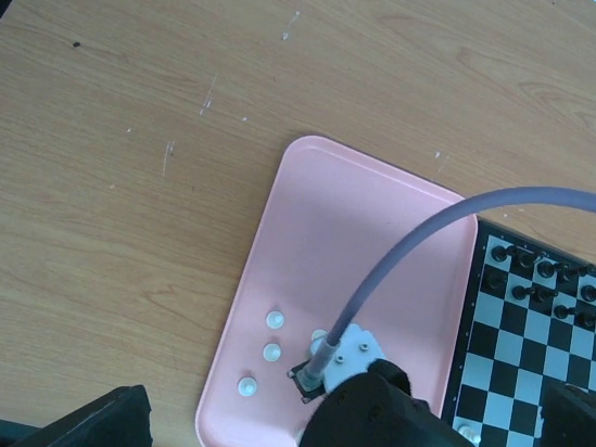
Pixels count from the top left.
Seen from the wrist camera, the board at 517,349 is offset from the fingertips by 180mm to the right.
Measured along the approach axis, the fingertips are short of the board by 292mm.
The gap from the gripper tips to the dark square at 471,397 is around 362mm.
The camera is separated from the pink tray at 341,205 by 423mm.
